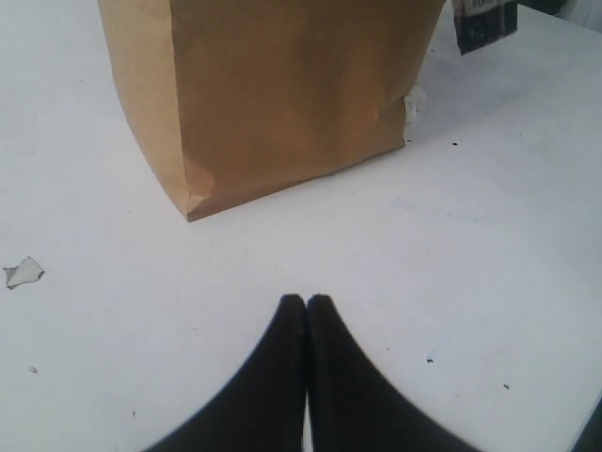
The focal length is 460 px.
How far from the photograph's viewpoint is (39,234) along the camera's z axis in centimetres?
31.5

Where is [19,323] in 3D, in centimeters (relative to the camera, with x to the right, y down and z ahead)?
(-15.8, 6.7, 26.4)

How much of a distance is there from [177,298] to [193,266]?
27mm

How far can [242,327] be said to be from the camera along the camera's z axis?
0.272 meters

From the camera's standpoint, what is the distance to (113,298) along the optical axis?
281 mm

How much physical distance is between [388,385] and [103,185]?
0.327m

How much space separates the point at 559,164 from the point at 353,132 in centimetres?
20.7

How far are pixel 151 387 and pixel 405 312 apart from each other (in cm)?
15.3

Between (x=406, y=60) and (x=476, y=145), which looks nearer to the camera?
(x=406, y=60)

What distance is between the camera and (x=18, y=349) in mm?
252

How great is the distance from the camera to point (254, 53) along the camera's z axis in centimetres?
25.5

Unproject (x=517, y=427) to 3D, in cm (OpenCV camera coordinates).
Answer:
(11.2, 11.4, 24.0)

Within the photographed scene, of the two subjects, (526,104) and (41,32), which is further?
(41,32)

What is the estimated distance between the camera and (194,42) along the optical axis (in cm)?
23.7

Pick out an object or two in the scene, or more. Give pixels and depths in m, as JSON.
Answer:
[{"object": "bag", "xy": [272, 94], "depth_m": 0.281}, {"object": "scrap", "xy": [22, 272], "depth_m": 0.291}]

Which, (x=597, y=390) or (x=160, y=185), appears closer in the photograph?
(x=597, y=390)

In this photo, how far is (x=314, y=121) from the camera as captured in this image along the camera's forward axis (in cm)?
31.7

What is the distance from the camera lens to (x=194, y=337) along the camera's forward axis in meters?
0.265
